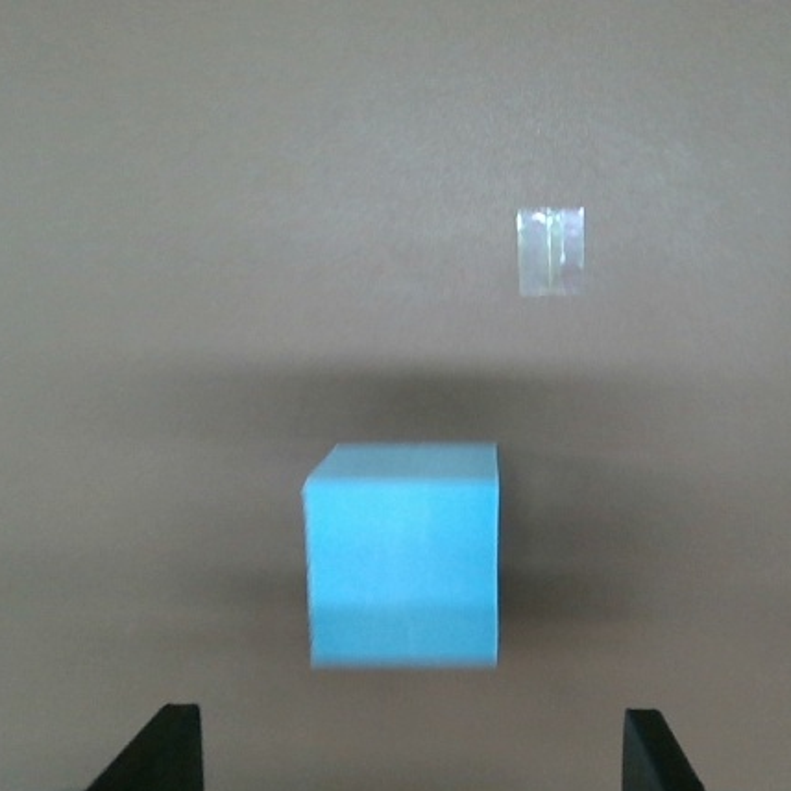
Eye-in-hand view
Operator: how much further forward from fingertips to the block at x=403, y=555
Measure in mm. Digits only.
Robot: 65
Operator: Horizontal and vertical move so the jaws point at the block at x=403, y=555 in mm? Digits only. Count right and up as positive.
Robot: -8, +24
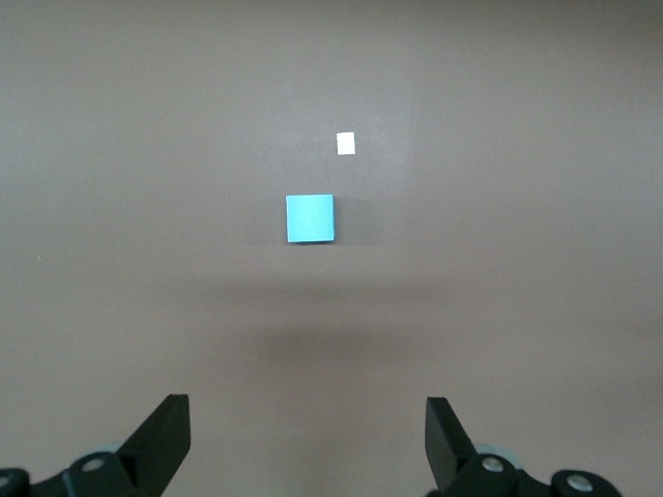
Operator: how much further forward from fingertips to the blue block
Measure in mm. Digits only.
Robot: 371
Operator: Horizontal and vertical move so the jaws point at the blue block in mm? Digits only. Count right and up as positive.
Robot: -24, +76
